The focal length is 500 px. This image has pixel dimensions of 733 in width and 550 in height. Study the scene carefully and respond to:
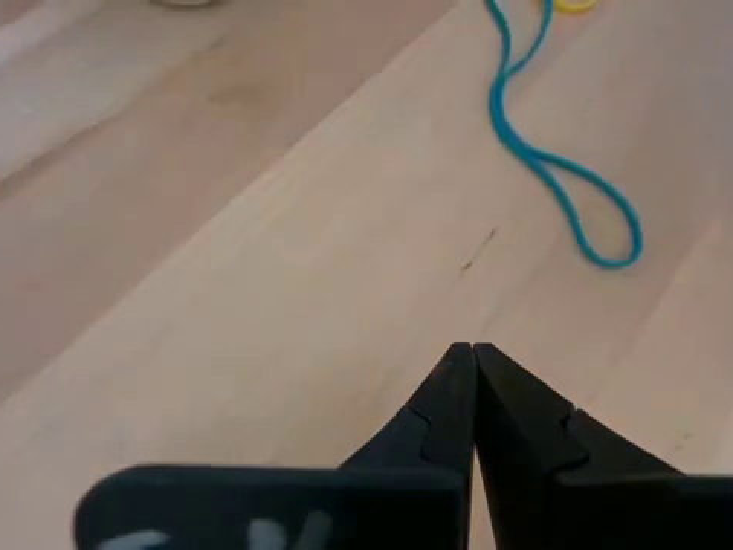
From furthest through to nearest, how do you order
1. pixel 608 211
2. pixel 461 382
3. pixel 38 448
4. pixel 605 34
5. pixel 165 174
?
1. pixel 605 34
2. pixel 608 211
3. pixel 165 174
4. pixel 38 448
5. pixel 461 382

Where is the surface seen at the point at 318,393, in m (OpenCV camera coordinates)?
(-0.015, 0.037, 0.157)

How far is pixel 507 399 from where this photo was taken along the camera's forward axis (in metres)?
0.075

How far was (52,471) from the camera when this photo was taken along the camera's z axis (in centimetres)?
14.2

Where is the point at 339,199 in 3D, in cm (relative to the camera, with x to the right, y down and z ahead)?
(-0.9, -2.6, 17.5)

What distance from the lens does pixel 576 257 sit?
18.2 cm

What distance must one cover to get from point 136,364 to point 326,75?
11.9 cm

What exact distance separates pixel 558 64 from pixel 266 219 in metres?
0.140

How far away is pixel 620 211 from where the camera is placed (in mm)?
190

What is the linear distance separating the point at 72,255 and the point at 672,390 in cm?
20.9

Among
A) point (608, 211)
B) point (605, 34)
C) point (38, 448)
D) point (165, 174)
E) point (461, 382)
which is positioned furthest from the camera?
point (605, 34)

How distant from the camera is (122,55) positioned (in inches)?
7.00

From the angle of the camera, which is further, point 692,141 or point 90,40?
point 692,141

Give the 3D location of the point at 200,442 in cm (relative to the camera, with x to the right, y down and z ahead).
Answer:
(-4.8, 4.9, 14.9)

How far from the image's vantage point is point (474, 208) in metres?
0.181

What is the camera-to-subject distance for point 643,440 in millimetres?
167

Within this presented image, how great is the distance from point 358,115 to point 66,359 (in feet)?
0.405

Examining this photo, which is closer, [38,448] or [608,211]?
[38,448]

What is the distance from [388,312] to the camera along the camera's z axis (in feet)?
0.546

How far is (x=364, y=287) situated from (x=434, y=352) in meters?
0.032

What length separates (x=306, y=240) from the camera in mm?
169

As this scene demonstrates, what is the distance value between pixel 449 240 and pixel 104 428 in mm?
122
